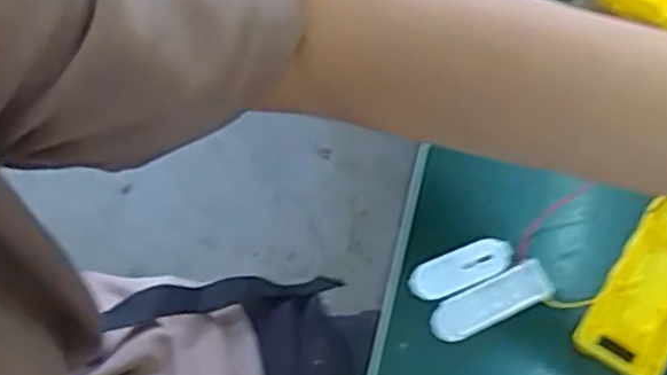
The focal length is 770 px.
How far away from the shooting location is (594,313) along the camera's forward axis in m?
0.34

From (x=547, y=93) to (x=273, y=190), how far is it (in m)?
1.01

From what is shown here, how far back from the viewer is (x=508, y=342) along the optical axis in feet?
1.18

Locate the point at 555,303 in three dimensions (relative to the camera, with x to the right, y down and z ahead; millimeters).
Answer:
(106, 55, 356)

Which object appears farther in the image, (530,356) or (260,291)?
(260,291)

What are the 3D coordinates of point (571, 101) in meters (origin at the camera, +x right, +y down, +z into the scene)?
(0.080, -0.029, 0.254)

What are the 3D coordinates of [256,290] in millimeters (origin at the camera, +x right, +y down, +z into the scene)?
(-51, 71, 537)

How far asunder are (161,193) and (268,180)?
0.17 metres

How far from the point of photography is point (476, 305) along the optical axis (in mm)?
369

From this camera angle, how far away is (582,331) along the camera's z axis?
34.2 cm

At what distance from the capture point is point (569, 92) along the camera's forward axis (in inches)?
10.00

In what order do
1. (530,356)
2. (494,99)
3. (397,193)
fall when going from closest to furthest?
(494,99)
(530,356)
(397,193)

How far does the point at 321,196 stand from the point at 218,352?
78.0 cm

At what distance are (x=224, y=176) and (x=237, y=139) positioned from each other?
2.74 inches

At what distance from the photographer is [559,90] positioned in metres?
0.26

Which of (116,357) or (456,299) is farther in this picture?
(116,357)

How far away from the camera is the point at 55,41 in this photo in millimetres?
271

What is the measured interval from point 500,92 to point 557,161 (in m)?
0.03

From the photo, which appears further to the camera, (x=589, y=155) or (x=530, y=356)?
(x=530, y=356)

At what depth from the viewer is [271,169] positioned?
1.29 meters

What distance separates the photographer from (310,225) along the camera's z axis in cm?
123.5

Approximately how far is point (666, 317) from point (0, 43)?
0.943ft

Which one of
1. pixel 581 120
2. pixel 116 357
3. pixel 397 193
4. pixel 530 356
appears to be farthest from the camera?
pixel 397 193
